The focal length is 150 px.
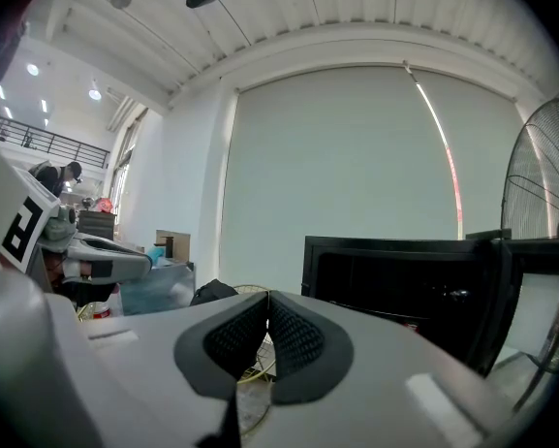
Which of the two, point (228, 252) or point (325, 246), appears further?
point (228, 252)

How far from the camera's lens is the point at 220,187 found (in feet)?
3.95

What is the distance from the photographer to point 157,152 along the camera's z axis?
1428mm

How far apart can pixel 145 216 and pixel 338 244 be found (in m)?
2.07

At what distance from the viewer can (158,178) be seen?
4.395 ft

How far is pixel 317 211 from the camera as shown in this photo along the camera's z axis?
956mm

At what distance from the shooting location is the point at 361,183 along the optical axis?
86.7 cm

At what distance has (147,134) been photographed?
1674mm

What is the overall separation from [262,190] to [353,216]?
0.67m

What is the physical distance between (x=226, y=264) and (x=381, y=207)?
1.23m

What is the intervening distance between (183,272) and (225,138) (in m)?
1.22

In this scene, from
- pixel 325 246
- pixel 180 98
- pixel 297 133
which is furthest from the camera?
pixel 180 98

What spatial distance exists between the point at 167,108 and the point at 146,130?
74.8 centimetres

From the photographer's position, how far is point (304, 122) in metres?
1.02

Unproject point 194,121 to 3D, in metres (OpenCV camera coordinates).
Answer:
(-0.881, -1.072, 1.197)

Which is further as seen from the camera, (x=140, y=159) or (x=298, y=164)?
(x=140, y=159)

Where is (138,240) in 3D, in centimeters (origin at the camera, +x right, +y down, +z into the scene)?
(-186.0, 23.9, 145.2)

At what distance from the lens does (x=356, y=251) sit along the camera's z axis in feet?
0.93

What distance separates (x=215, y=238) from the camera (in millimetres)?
1177

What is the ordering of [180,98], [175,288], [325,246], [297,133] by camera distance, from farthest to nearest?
[180,98], [297,133], [175,288], [325,246]

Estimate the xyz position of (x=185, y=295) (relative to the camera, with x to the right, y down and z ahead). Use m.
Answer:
(-0.686, 0.533, 0.904)

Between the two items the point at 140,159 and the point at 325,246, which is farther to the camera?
the point at 140,159

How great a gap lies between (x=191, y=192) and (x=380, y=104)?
169.4cm
